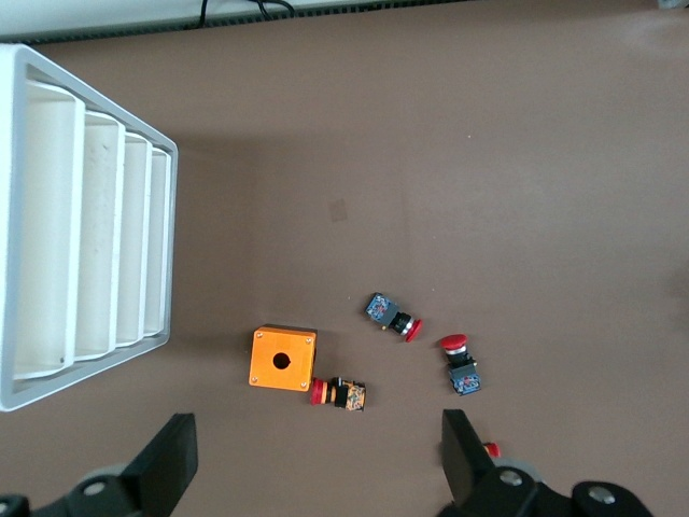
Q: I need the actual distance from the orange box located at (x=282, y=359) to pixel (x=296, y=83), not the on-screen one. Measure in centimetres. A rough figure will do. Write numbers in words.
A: Thirty-eight centimetres
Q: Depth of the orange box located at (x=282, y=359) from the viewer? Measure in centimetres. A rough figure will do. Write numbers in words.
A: Fifty-five centimetres
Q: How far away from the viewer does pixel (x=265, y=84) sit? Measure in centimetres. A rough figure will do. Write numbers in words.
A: Fifty-nine centimetres
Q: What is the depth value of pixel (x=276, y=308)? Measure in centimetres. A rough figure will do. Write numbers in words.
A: Sixty centimetres
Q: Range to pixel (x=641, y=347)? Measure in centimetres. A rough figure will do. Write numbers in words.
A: Fifty-nine centimetres
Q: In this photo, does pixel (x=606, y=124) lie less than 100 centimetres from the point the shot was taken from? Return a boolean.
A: True
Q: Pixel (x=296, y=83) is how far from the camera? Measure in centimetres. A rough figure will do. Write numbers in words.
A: Fifty-nine centimetres
